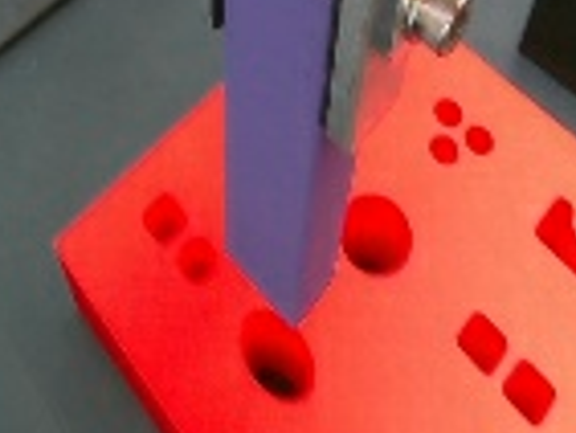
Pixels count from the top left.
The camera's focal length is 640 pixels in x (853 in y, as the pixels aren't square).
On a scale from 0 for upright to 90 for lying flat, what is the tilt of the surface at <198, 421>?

89 degrees.

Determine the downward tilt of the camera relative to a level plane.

57 degrees.

